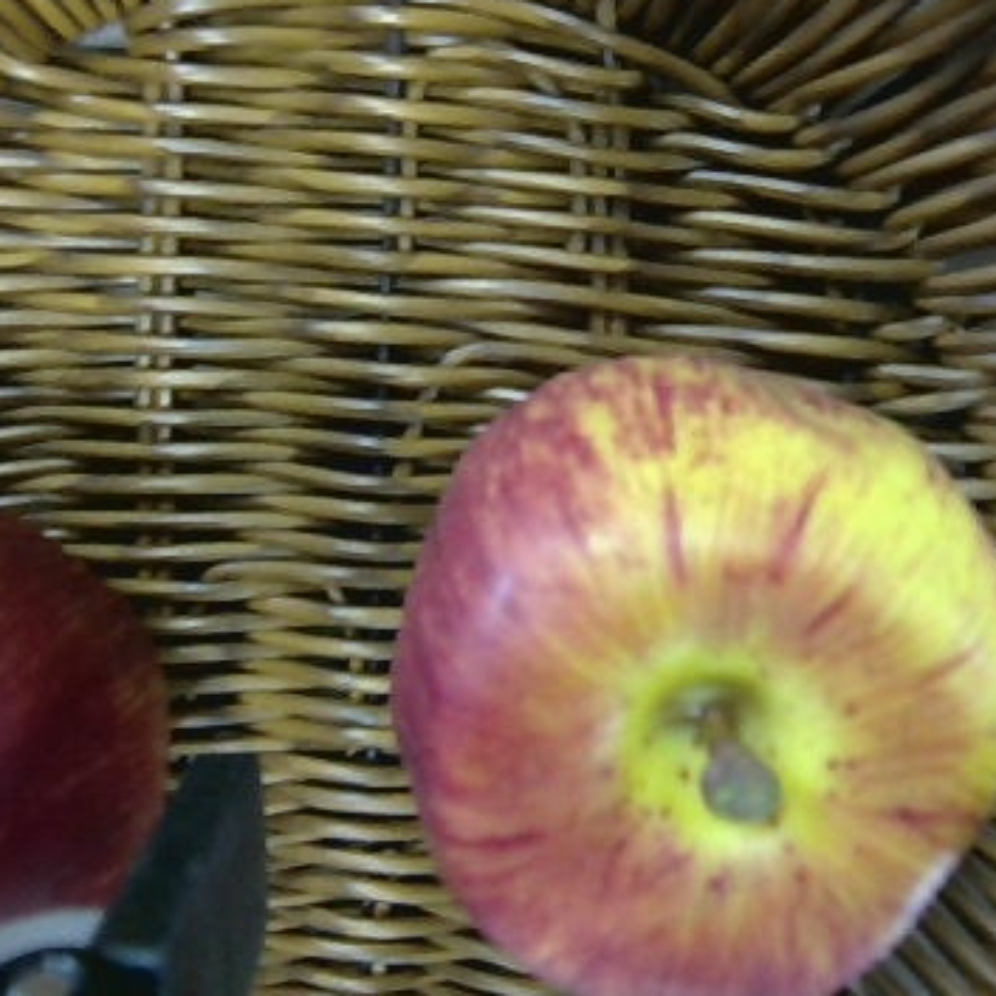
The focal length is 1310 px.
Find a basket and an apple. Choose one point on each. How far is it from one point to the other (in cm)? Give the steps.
Basket: pixel (159, 97), depth: about 17.6 cm
Apple: pixel (718, 672), depth: about 12.2 cm
Offset across the image: about 9.3 cm
Depth offset = 17.6 - 12.2 = 5.4 cm
Distance = sqrt(offset across the image^2 + depth offset^2) = sqrt(9.3^2 + 5.4^2) = 10.8 cm
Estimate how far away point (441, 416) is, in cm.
18.3
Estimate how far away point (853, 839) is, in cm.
12.4
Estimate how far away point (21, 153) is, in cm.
17.6
